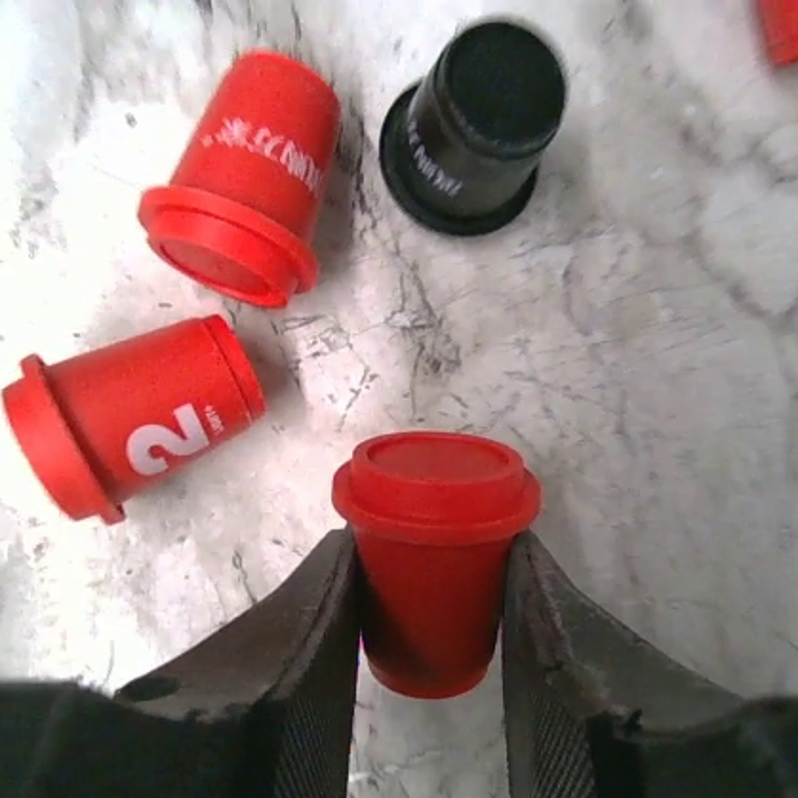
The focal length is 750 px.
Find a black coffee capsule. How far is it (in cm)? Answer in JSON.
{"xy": [467, 134], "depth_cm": 13.3}
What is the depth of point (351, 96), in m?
0.170
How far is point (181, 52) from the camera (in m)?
0.163
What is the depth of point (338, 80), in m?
0.169
